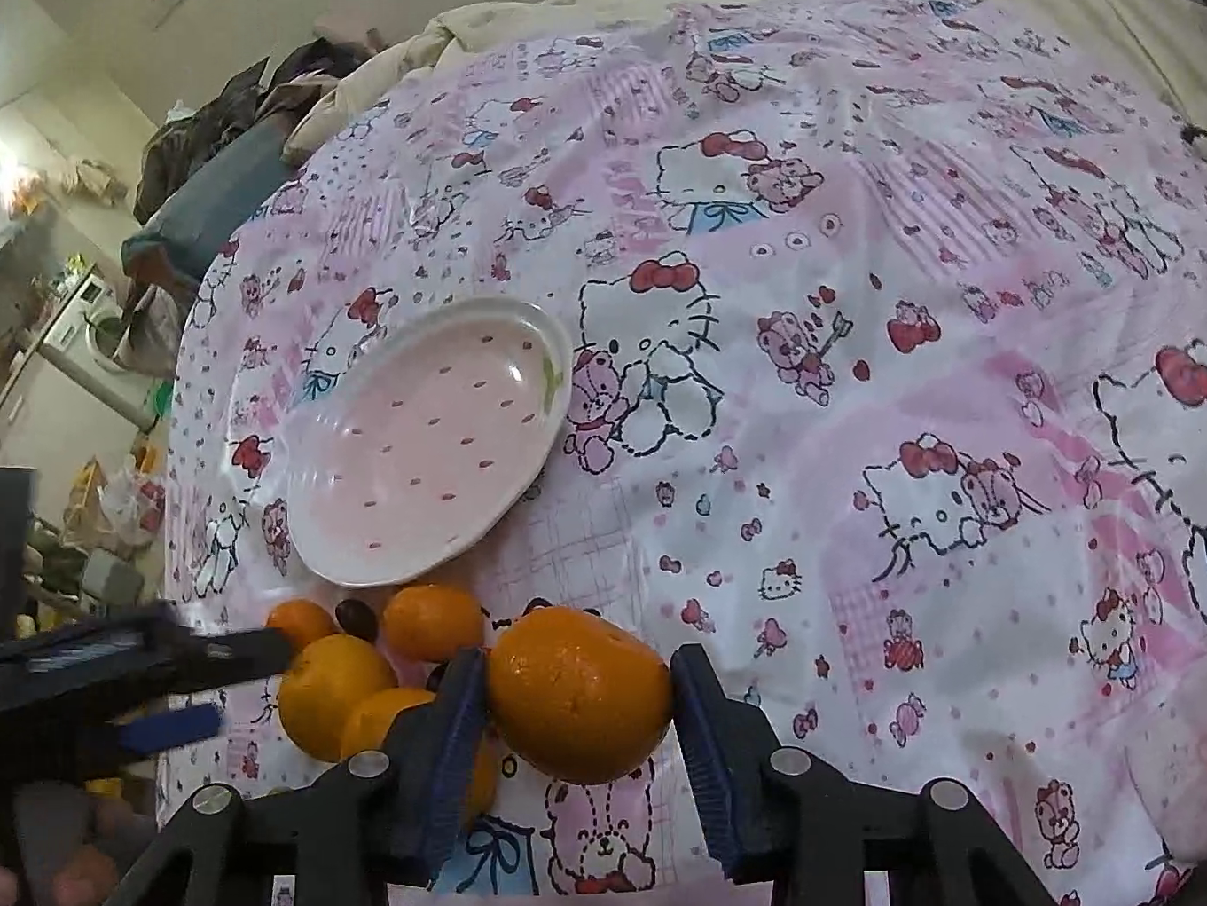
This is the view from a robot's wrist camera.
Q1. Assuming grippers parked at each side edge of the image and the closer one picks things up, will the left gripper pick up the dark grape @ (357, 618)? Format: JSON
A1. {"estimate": "yes"}

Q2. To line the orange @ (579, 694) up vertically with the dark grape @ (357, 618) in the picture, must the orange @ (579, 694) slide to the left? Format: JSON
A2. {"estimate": "yes"}

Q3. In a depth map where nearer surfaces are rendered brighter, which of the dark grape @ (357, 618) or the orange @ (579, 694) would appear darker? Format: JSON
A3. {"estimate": "the dark grape"}

